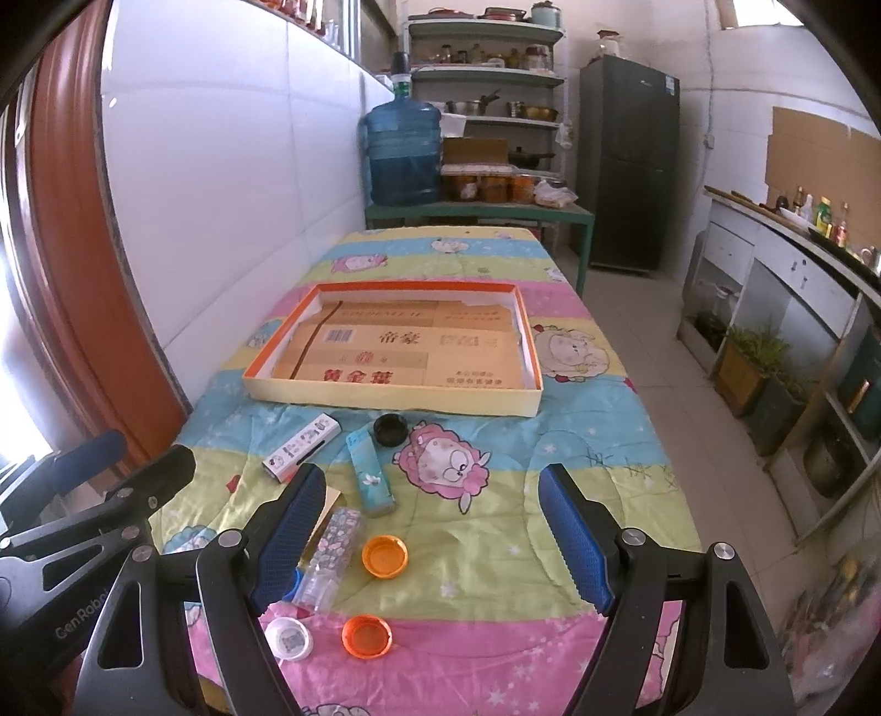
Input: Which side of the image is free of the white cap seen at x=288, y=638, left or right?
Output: right
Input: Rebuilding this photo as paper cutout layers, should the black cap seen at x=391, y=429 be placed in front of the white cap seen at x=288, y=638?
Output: no
